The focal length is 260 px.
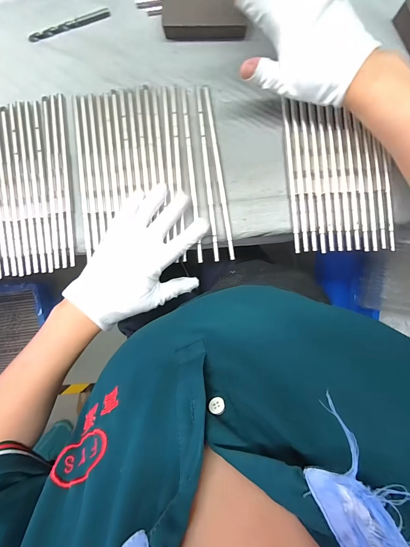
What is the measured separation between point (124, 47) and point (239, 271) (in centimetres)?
33.8

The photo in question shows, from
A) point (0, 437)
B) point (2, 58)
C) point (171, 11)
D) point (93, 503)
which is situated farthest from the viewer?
point (2, 58)

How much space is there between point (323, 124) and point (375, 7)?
15.0 cm

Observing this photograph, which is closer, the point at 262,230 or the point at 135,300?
the point at 135,300

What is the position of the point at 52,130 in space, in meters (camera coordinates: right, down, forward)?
(-0.191, -0.180, 0.330)

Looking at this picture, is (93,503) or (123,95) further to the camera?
(123,95)

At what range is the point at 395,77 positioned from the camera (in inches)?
9.06

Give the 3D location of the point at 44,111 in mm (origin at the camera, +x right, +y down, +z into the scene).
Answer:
(-200, -202, 330)

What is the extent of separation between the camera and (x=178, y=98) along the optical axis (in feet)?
1.050

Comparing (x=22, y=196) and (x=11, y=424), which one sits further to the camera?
(x=22, y=196)

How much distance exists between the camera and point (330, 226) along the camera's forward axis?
1.028 feet

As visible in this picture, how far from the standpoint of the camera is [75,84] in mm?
327

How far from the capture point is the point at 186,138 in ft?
1.056

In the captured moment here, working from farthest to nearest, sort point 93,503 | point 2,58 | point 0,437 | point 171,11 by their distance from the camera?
1. point 2,58
2. point 171,11
3. point 0,437
4. point 93,503

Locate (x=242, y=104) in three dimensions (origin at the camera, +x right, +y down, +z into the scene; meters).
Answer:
(0.046, -0.206, 0.321)

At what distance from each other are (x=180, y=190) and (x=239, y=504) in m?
0.292

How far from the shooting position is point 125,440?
0.584 feet

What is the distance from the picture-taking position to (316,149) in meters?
0.311

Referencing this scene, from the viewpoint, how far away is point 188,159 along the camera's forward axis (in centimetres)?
32.3

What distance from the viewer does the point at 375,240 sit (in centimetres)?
31.1

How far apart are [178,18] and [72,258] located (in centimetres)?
30.7

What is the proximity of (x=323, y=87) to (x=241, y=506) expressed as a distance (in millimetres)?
338
